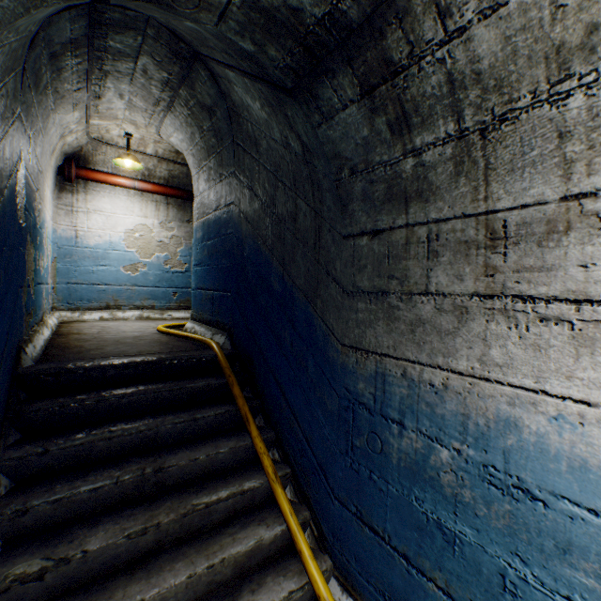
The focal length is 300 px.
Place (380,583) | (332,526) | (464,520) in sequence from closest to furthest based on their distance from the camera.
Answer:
(464,520) < (380,583) < (332,526)

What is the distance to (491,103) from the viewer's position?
1091 mm

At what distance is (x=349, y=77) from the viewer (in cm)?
136

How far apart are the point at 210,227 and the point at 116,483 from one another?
2848 mm

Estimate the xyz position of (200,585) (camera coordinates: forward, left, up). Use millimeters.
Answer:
(1653, 550, -1568)

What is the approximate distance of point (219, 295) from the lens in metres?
3.56

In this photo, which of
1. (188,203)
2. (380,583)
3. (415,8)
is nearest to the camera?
(415,8)

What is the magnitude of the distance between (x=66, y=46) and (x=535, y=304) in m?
4.07

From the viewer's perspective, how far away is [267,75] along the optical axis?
5.46 ft

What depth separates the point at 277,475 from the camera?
7.20 feet

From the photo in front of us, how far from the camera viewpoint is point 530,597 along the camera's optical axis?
108cm

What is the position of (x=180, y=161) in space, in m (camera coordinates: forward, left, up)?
(5.60, 2.23, 2.60)

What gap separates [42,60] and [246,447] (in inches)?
144

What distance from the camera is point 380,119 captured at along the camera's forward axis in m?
1.41

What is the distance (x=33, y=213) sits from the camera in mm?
2881

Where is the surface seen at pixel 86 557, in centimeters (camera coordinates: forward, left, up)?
(155, 110, -132)

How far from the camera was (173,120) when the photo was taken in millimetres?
4035

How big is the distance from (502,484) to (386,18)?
1.80m

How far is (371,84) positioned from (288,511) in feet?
8.24

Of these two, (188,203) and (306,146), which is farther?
(188,203)

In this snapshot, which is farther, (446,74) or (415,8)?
(446,74)

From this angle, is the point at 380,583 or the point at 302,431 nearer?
the point at 380,583

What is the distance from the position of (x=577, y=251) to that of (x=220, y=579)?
7.70 ft
